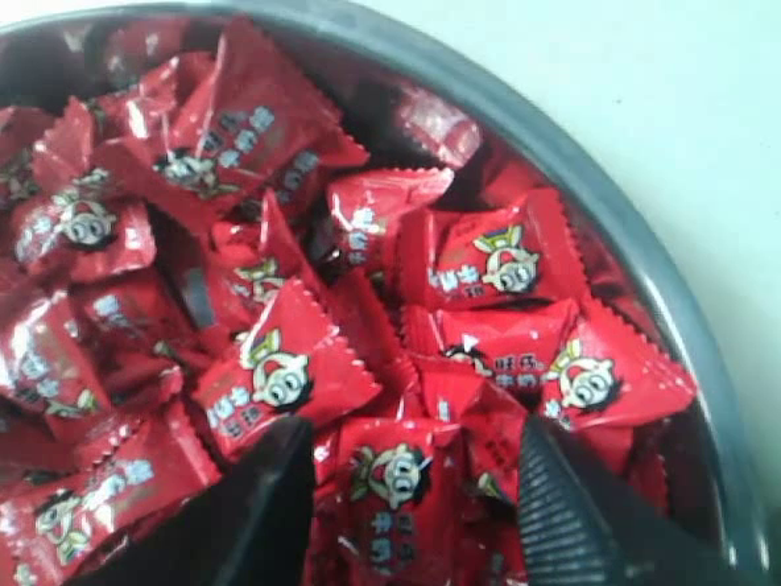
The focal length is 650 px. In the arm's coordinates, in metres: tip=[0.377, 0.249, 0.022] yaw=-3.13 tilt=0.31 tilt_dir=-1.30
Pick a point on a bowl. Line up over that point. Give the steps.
Bowl: at (48, 52)
Where the gripper would land: (419, 453)
Gap right in the image ≈ -0.080 m
Gap up in the image ≈ 0.078 m
Image right, in the arm's axes = (cos(yaw), sin(yaw)) = (cos(-3.13), sin(-3.13)) = (-1.000, -0.012)
Image up, in the arm's axes = (-sin(yaw), cos(yaw)) = (0.012, -1.000)
Move = gap right * image right + gap up * image up = -0.080 * (-1.000, -0.012) + 0.078 * (0.012, -1.000) = (0.081, -0.077) m
New position = tip + move = (0.377, 0.249) + (0.081, -0.077) = (0.458, 0.172) m
Length of the move = sqrt(0.081^2 + (-0.077)^2) = 0.112 m
Lined up already (within 0.02 m)? 0.112 >= 0.02, so no
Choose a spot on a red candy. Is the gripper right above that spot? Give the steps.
Red candy: at (465, 260)
Where the gripper would land: (419, 453)
Gap right in the image ≈ 0.007 m
Gap up in the image ≈ 0.037 m
Image right, in the arm's axes = (cos(yaw), sin(yaw)) = (cos(-3.13), sin(-3.13)) = (-1.000, -0.012)
Image up, in the arm's axes = (-sin(yaw), cos(yaw)) = (0.012, -1.000)
Move = gap right * image right + gap up * image up = 0.007 * (-1.000, -0.012) + 0.037 * (0.012, -1.000) = (-0.007, -0.037) m
New position = tip + move = (0.377, 0.249) + (-0.007, -0.037) = (0.370, 0.212) m
Length of the move = sqrt((-0.007)^2 + (-0.037)^2) = 0.038 m
Lined up (within 0.02 m)? 0.038 >= 0.02, so no
